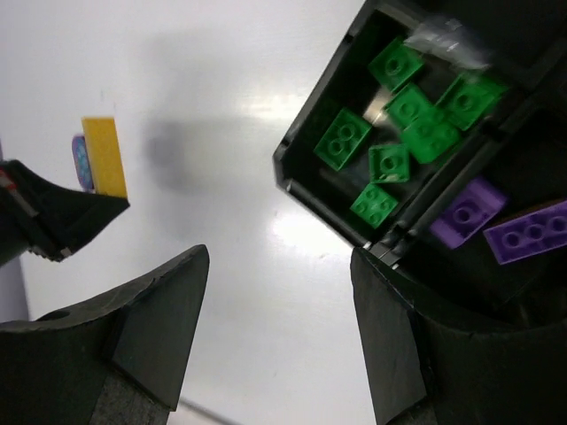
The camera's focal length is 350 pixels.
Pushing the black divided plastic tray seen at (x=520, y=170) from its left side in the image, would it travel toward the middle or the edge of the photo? The edge.
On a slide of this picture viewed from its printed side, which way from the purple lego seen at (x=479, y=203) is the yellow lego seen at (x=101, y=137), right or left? Left.
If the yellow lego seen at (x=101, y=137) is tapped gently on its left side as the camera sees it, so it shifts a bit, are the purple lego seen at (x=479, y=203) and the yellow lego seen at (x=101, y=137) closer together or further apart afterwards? Closer together.
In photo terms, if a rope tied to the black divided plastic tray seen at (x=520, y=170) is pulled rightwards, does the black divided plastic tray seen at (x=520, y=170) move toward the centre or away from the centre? Away from the centre.
